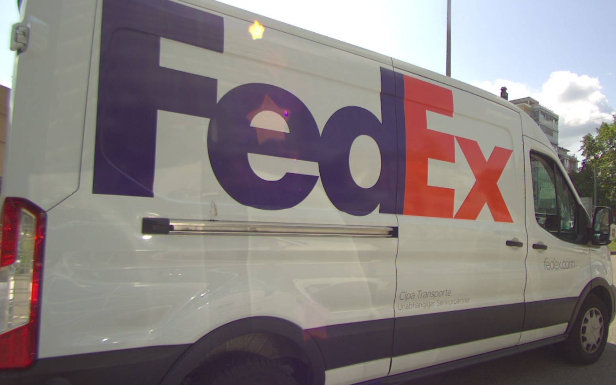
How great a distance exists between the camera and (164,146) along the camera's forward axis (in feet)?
5.76

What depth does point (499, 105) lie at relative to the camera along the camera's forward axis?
10.5 ft

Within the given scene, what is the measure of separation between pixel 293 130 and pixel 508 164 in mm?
2053

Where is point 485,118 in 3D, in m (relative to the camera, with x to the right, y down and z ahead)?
(1.38, -0.55, 3.10)

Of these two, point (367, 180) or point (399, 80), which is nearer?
point (367, 180)

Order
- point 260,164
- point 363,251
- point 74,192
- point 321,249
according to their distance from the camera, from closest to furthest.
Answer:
point 74,192 → point 260,164 → point 321,249 → point 363,251

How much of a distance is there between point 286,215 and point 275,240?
0.48 feet

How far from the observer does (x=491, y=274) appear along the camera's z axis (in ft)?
9.83

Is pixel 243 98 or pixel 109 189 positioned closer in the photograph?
pixel 109 189

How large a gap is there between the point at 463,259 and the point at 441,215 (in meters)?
0.39

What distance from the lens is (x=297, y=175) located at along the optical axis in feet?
6.91

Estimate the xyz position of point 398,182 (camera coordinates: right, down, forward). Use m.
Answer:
(0.58, -0.06, 2.51)

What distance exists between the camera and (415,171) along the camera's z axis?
2.60 meters

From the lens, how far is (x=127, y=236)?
1651mm

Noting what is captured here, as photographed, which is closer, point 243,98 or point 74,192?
point 74,192

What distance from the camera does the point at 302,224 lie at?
2092 mm

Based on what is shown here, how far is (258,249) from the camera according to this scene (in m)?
1.95

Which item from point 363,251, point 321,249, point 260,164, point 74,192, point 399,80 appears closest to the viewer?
point 74,192

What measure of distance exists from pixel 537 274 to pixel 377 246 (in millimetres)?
1913

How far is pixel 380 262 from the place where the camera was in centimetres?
242

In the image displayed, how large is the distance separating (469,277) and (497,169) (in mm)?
881

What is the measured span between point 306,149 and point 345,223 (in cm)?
47

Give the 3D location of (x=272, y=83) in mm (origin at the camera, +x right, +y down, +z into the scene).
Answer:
(-186, -547, 2068)
